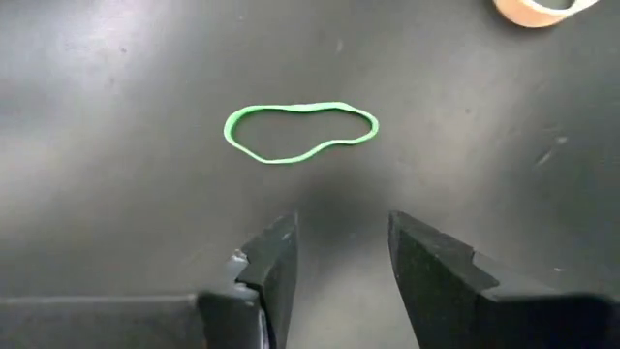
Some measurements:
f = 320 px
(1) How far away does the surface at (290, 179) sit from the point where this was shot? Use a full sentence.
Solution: The surface at (290, 179) has a depth from the camera of 0.163 metres.
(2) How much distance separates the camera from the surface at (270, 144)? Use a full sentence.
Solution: Relative to the camera, the surface at (270, 144) sits at a depth of 0.164 metres.
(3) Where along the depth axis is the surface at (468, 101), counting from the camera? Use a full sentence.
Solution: The range from the camera to the surface at (468, 101) is 0.157 metres.
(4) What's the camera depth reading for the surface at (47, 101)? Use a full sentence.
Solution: Relative to the camera, the surface at (47, 101) sits at a depth of 0.175 metres.
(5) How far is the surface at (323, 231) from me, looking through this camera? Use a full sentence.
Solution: The range from the camera to the surface at (323, 231) is 0.162 metres.
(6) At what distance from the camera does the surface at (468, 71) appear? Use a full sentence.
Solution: The surface at (468, 71) has a depth from the camera of 0.158 metres.
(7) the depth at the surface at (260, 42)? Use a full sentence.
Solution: From the viewpoint of this photo, the surface at (260, 42) is 0.165 metres away.
